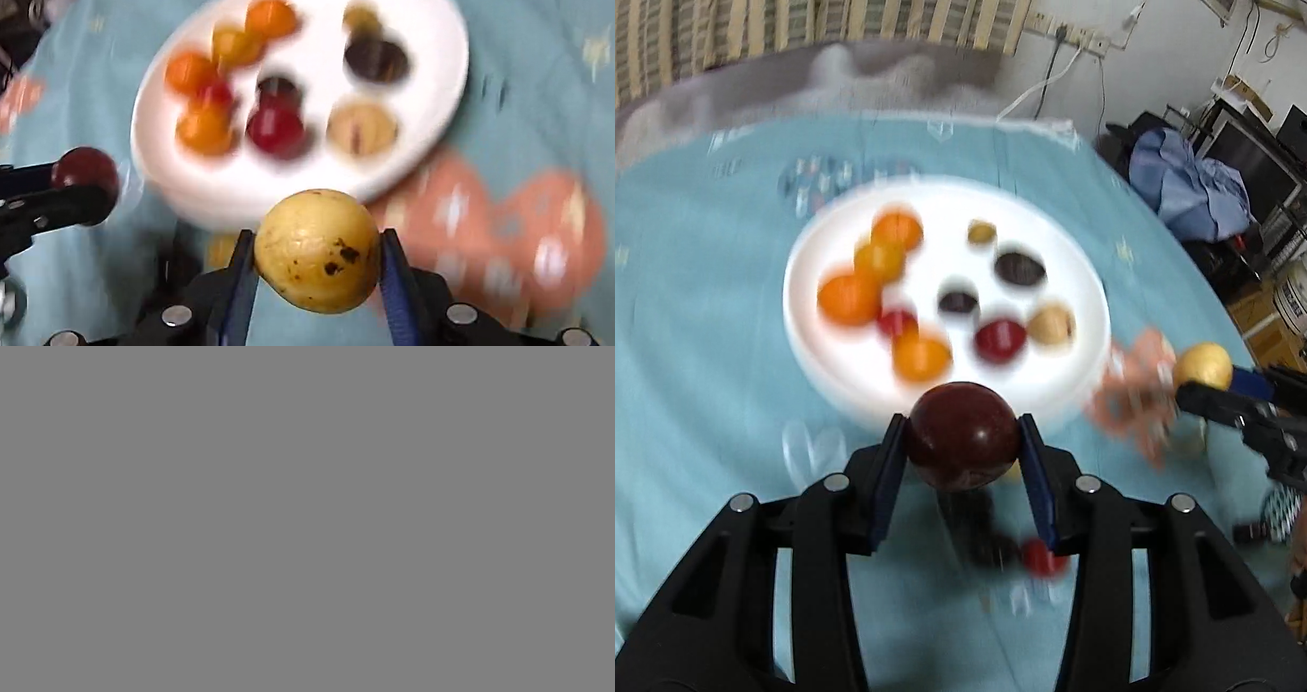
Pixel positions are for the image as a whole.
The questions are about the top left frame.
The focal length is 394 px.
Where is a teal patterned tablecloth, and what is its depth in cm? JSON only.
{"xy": [613, 121], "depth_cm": 19.3}
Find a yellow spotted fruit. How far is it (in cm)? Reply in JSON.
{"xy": [316, 258], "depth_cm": 10.6}
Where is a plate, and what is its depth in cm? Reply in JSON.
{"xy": [429, 25], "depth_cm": 27.1}
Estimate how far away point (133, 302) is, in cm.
22.9
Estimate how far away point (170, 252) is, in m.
0.24
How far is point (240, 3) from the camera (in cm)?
35.2
